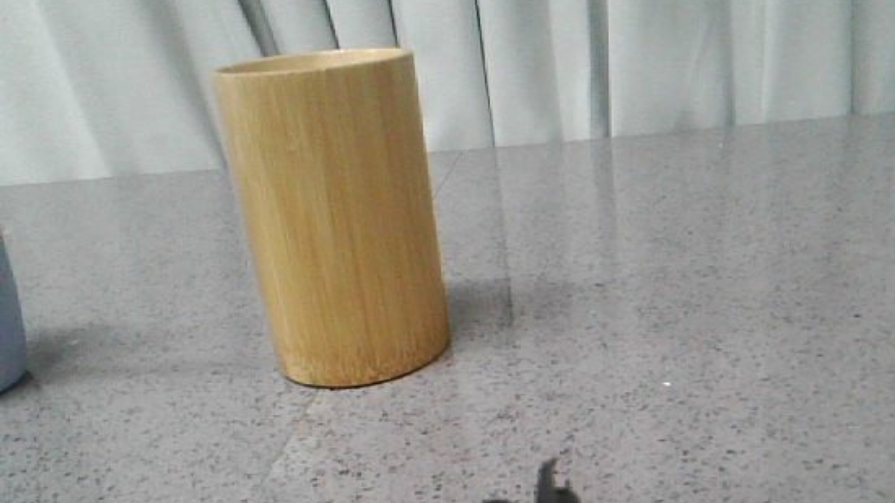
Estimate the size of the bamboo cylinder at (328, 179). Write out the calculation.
True size ≈ 14.8 cm
Edge pixels: (311, 55), (358, 385)
Apparent size = √((358 - 311)² + (385 - 55)²) = 333 px
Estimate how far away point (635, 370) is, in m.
0.34
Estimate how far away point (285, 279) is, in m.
0.33
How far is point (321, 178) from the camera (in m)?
0.31
